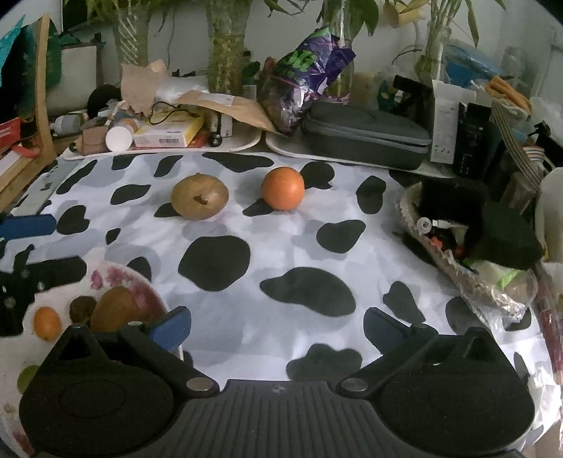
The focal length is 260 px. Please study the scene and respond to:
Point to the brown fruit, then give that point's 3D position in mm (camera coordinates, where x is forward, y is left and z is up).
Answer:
(112,311), at (165, 124, -50)

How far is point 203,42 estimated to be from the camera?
2.502 ft

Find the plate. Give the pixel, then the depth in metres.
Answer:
(140, 282), 0.197 metres

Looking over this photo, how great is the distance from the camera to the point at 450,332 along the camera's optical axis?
20.8 cm

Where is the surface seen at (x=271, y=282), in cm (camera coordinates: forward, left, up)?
(24.2, 0.7, -3.5)

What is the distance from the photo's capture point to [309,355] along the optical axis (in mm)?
191

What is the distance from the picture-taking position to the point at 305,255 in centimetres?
26.8

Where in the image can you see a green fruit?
[27, 377]

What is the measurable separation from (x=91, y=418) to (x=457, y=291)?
31.3 centimetres

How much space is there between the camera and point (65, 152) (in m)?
0.399

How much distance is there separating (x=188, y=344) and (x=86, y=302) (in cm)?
10.2

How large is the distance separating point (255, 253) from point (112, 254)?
0.161 metres

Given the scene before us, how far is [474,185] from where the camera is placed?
278 millimetres

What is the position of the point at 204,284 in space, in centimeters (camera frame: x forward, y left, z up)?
(23.5, 6.9, -3.6)

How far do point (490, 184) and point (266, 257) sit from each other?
1.383ft

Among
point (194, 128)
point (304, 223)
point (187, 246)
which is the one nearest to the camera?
point (187, 246)

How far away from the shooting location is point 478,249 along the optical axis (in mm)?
227

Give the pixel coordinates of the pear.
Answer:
(199,197)

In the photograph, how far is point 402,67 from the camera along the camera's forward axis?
0.459 m

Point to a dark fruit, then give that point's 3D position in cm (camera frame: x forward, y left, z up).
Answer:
[81,310], at (17.5, 17.0, -5.6)

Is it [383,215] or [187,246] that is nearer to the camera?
[187,246]

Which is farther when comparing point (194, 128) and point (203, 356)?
point (194, 128)
